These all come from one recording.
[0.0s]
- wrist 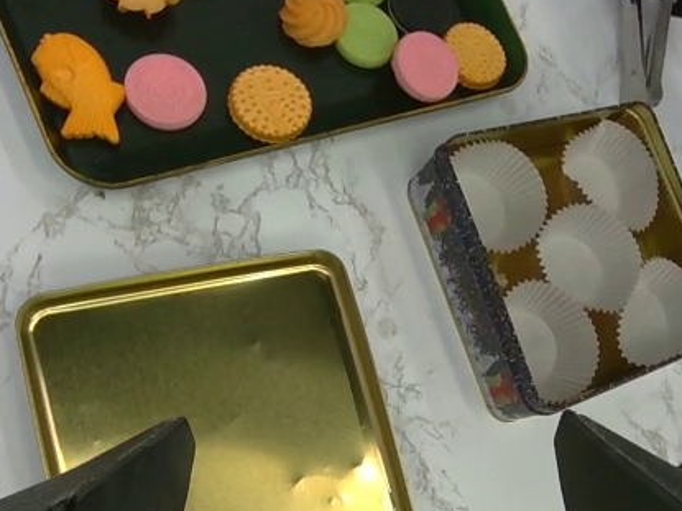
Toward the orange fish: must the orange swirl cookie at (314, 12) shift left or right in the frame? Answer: left
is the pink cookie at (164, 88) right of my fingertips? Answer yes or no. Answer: no
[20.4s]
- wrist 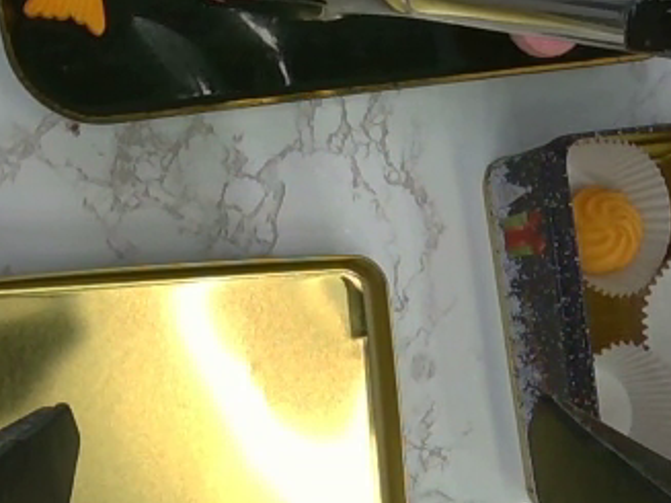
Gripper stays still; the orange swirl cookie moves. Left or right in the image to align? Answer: left
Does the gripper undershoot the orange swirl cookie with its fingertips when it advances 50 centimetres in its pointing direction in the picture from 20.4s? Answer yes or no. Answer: no
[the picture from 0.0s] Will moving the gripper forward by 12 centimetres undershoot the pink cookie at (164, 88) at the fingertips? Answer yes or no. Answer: yes
